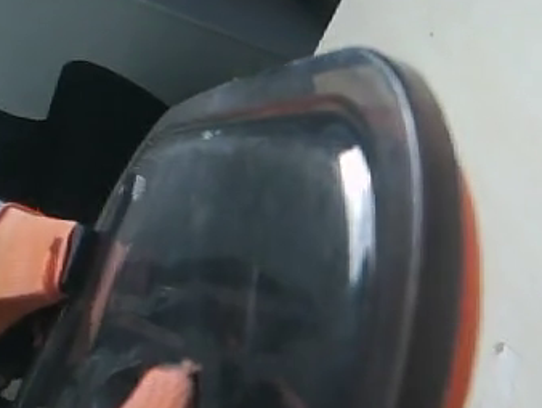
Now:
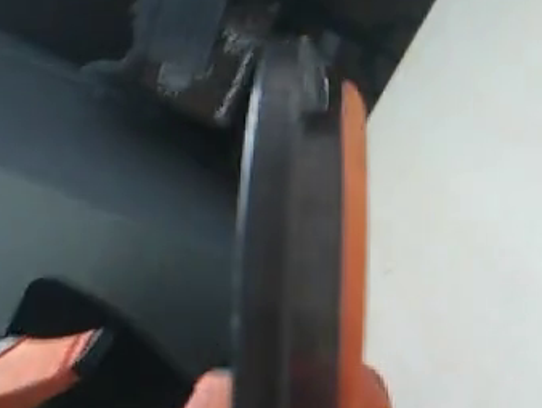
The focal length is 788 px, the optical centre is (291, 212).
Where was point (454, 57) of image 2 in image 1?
out of view
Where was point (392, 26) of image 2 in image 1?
out of view
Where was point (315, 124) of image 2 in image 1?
moved
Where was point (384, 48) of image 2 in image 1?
out of view
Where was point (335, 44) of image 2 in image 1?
out of view
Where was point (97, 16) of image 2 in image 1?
out of view
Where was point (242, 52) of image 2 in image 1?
out of view
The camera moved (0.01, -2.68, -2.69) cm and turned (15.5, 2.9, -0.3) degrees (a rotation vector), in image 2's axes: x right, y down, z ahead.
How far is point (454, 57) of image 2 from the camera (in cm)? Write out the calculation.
In image 1: out of view, so can't triangulate
Depth by eye ~ 72.3 cm
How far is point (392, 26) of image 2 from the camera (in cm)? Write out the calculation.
In image 1: out of view, so can't triangulate
Depth by eye ~ 163.0 cm
